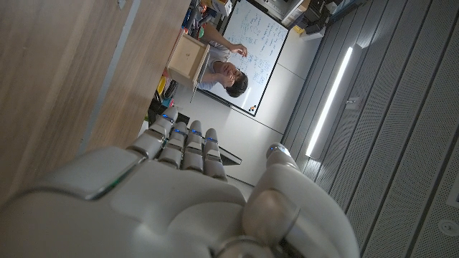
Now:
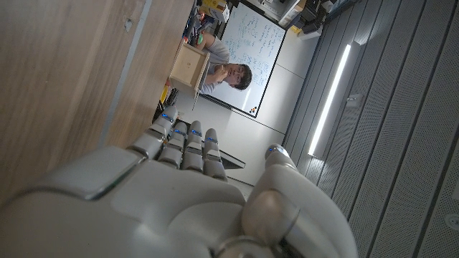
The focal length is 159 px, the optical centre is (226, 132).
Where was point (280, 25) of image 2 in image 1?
[283, 24]
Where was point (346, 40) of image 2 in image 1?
[348, 43]
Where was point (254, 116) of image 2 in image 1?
[254, 115]
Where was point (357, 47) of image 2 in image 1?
[359, 50]
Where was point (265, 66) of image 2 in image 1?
[266, 65]
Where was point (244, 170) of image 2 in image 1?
[242, 167]
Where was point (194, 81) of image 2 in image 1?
[193, 73]
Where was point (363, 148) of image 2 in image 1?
[361, 151]
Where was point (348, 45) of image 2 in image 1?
[351, 48]
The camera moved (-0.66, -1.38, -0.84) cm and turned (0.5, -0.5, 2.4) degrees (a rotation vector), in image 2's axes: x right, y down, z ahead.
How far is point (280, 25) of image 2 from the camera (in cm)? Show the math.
Match in image 1: (283, 24)
Lens distortion: small, but non-square pixels can throw off triangulation
Depth: about 214.0 cm
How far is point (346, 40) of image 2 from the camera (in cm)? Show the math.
Match in image 1: (348, 43)
Lens distortion: small, but non-square pixels can throw off triangulation
Depth: about 198.8 cm
